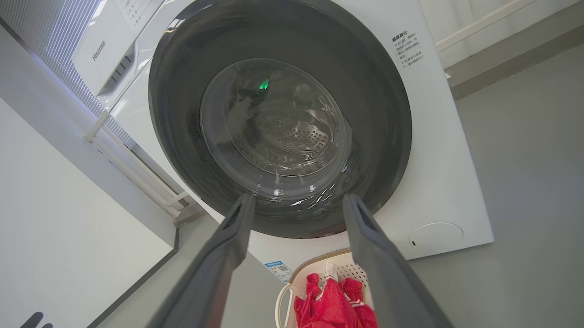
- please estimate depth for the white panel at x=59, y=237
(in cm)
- I'd estimate 126.1 cm.
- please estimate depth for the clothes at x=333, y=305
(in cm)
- I'd estimate 43.4 cm.
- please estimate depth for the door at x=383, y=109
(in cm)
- I'd estimate 30.7 cm.
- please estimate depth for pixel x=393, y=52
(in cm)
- I'd estimate 30.4 cm.
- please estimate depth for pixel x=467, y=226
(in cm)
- I'd estimate 42.9 cm.
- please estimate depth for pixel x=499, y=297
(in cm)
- I'd estimate 38.3 cm.
